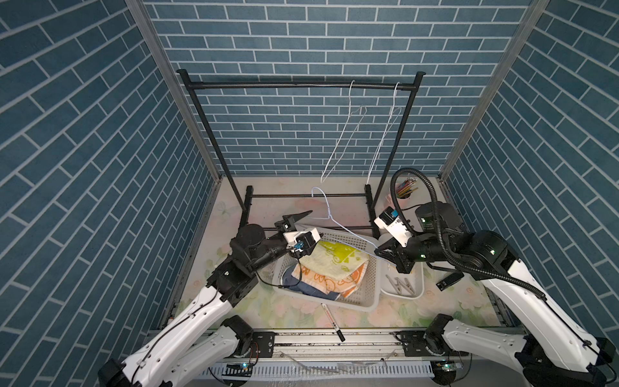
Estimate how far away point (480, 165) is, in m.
1.00
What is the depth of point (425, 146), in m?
1.13
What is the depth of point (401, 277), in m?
0.90
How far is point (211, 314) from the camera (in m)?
0.47
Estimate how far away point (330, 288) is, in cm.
81.9
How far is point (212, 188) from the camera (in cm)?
123.9
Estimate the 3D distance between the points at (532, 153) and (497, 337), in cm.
56.6
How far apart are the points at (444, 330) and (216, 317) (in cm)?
58.0
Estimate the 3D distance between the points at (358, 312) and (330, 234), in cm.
28.8
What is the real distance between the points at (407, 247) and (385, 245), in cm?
5.9
